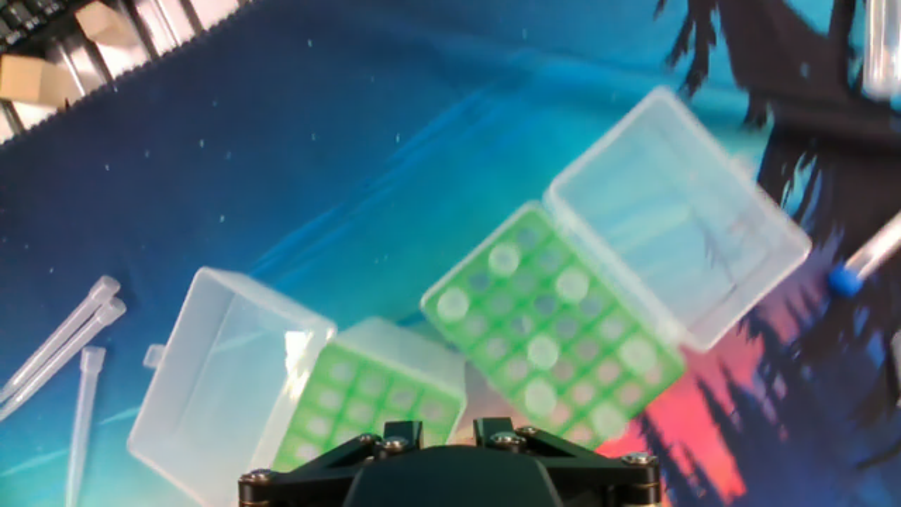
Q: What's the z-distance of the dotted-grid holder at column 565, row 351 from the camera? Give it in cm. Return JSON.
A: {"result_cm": 34.4}
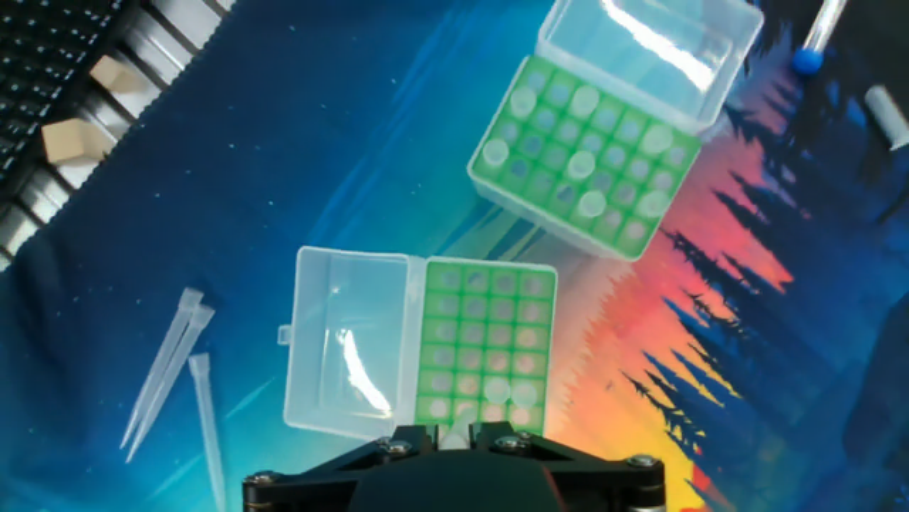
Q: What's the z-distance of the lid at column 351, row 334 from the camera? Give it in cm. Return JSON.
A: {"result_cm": 54.7}
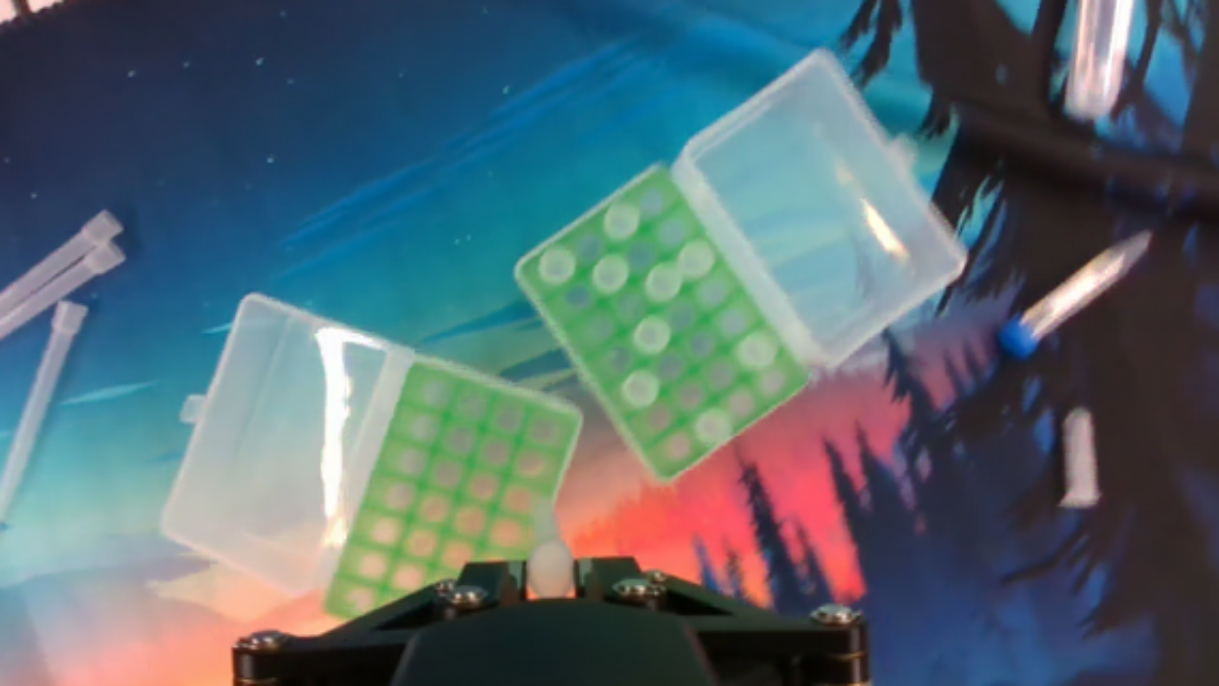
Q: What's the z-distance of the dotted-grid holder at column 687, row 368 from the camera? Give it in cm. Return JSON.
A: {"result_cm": 45.1}
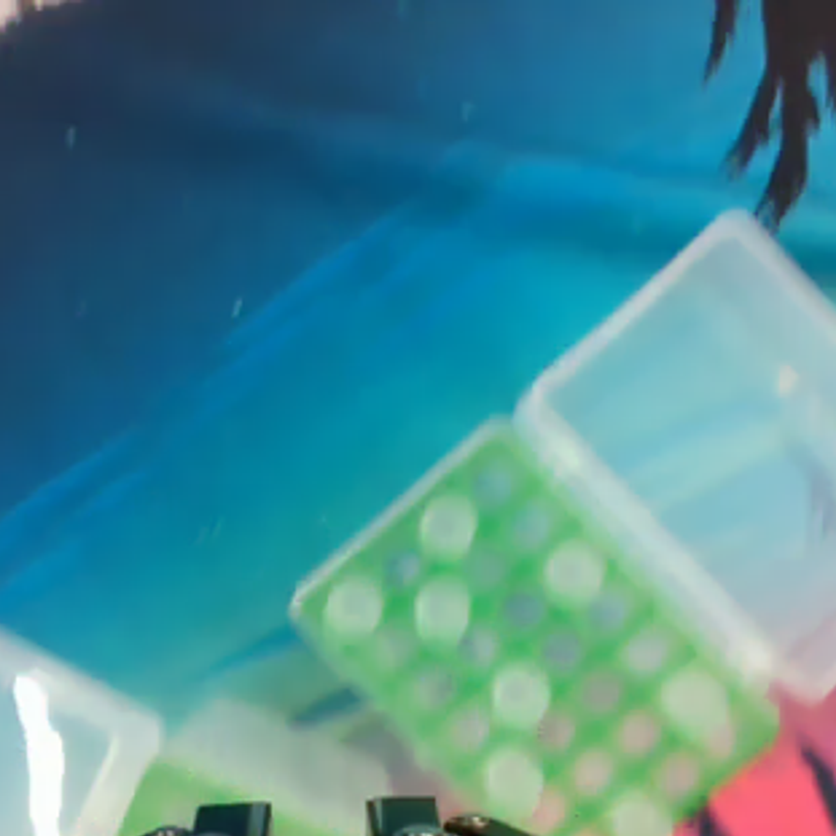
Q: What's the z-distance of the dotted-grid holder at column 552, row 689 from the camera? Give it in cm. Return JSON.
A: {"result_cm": 35.2}
